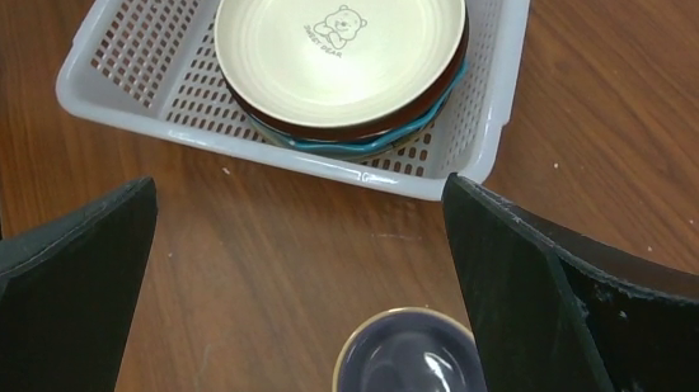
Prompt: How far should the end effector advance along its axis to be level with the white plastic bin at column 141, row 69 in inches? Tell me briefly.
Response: Around 10 inches to go.

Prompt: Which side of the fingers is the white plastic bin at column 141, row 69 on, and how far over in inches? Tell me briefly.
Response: 6 inches left, approximately.

